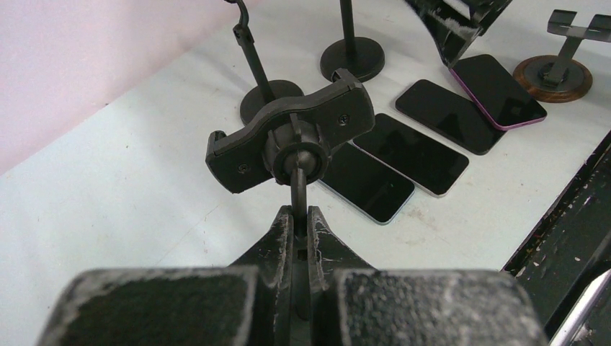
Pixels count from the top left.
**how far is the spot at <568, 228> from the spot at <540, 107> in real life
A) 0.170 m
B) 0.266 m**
A

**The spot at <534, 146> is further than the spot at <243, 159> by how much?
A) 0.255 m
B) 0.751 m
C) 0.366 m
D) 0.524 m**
A

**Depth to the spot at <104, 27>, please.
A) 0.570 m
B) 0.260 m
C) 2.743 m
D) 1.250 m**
A

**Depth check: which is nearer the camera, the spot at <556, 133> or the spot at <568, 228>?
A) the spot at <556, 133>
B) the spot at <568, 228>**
B

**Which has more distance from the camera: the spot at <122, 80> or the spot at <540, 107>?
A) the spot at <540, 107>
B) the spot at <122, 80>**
B

